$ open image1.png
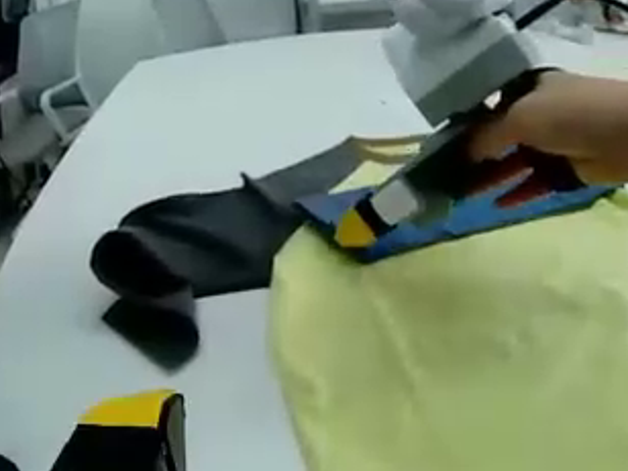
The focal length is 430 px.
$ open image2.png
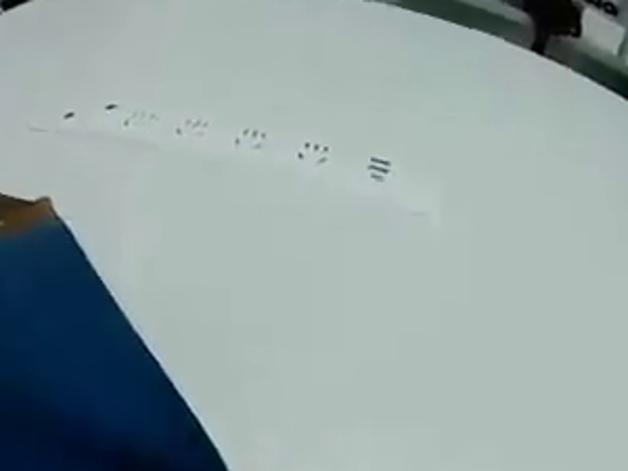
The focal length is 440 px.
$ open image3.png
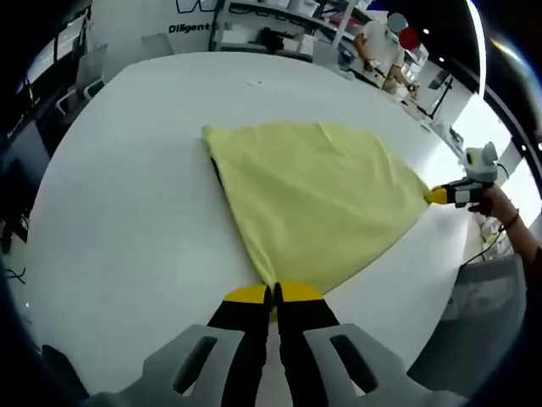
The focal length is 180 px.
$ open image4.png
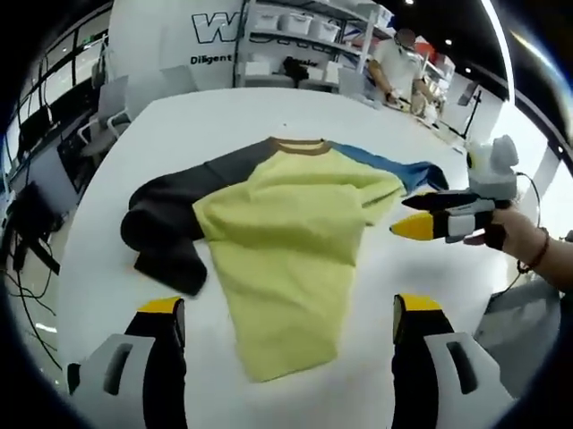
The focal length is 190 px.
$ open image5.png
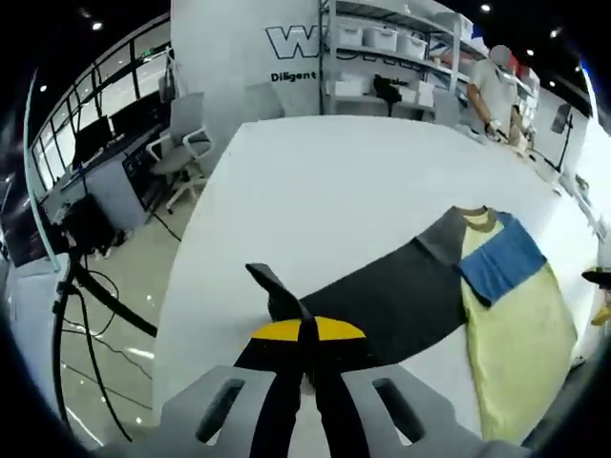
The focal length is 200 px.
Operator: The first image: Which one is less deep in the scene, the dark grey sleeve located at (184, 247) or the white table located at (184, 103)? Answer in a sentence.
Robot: Looking at the dark grey sleeve located at (184, 247) and the white table located at (184, 103), the camera sits closer to the dark grey sleeve.
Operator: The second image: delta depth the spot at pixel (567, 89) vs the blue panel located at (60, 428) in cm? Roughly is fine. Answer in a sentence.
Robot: Behind the blue panel located at (60, 428), at a greater camera distance, sits the spot at pixel (567, 89), by 45 centimetres.
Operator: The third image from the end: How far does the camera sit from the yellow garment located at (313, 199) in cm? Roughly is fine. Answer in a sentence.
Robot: Relative to the camera, the yellow garment located at (313, 199) sits at a depth of 17 centimetres.
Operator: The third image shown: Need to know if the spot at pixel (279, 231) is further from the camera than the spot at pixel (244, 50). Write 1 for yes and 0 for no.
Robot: 0
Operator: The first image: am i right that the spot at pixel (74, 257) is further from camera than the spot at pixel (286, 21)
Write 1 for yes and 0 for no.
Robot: 0
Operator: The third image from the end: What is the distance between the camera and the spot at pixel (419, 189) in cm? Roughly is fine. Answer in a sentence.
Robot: In camera coordinates, the spot at pixel (419, 189) has a depth of 26 centimetres.
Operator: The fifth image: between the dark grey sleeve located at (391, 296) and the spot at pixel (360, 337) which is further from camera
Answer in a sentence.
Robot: When the dark grey sleeve located at (391, 296) and the spot at pixel (360, 337) are compared by camera distance, the farther is the dark grey sleeve located at (391, 296).
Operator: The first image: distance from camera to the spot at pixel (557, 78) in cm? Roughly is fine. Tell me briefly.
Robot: The depth of the spot at pixel (557, 78) is 18 centimetres.
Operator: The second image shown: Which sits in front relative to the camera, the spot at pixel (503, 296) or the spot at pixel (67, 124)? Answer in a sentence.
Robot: Of the two, the spot at pixel (503, 296) and the spot at pixel (67, 124), the one nearest the camera is the spot at pixel (503, 296).
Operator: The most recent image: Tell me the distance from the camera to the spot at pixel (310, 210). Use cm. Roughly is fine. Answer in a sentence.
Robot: The distance between the lens and the spot at pixel (310, 210) is 33 centimetres.
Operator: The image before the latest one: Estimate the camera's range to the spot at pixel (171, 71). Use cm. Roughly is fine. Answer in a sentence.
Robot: Relative to the camera, the spot at pixel (171, 71) sits at a depth of 109 centimetres.
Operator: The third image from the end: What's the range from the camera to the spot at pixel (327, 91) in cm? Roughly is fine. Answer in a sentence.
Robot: The z-distance from the camera to the spot at pixel (327, 91) is 47 centimetres.
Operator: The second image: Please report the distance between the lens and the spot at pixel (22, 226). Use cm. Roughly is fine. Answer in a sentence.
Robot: The z-distance from the camera to the spot at pixel (22, 226) is 19 centimetres.
